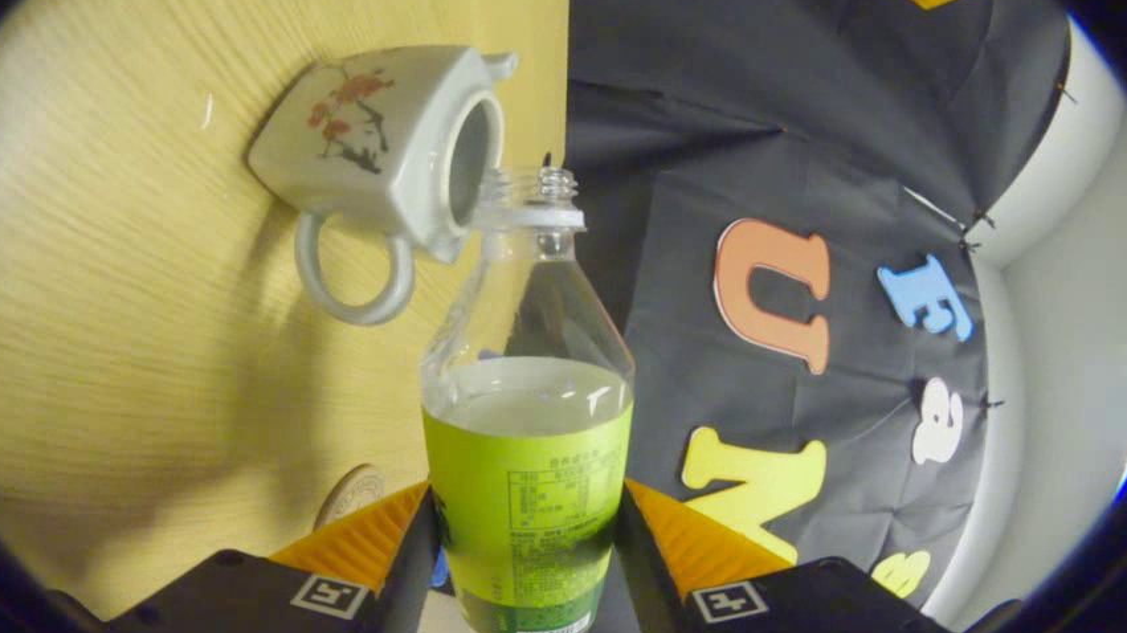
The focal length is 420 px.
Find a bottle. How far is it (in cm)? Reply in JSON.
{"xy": [525, 362], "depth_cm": 9.8}
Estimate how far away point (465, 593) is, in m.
0.111
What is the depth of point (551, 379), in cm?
9.8
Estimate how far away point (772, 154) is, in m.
0.864
